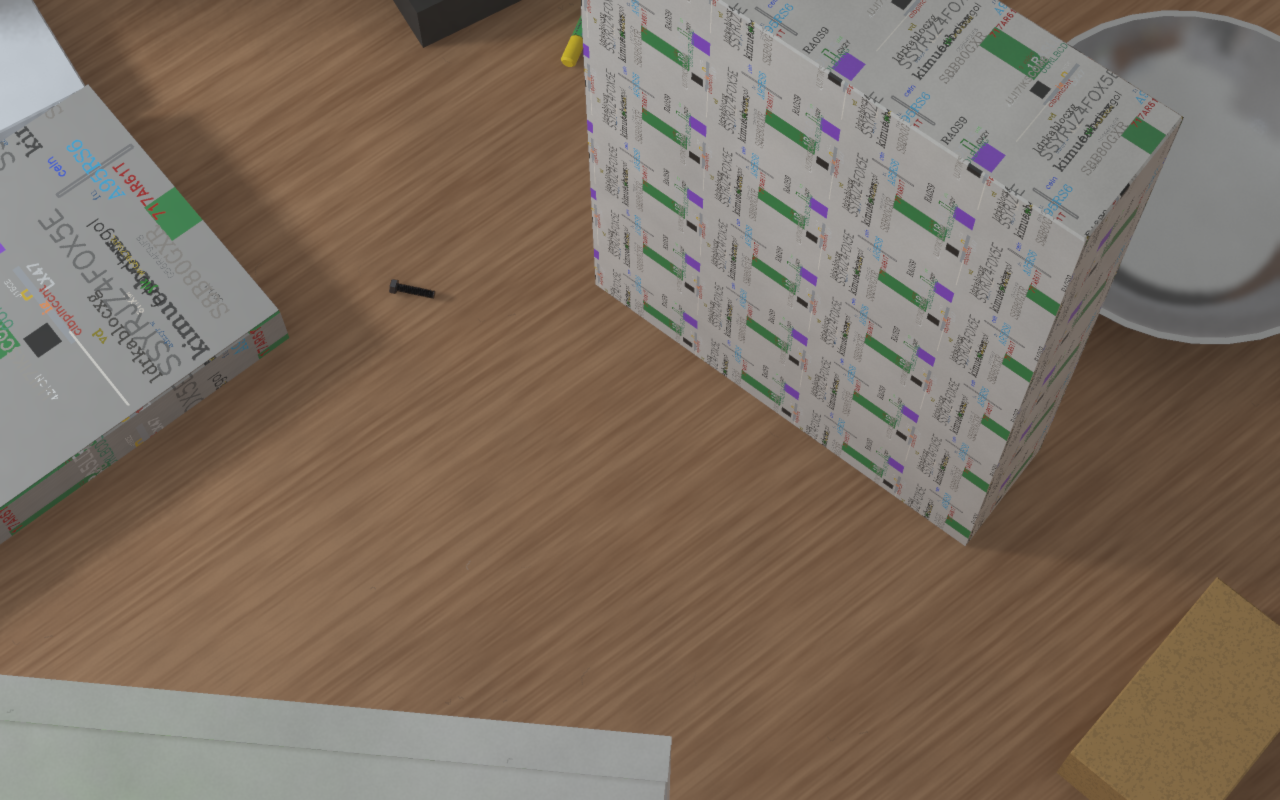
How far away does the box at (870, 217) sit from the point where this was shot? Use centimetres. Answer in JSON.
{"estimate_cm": 75.4}
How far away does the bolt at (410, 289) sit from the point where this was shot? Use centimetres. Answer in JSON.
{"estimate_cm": 97.4}
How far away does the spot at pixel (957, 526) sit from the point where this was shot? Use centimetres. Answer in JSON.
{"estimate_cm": 91.7}
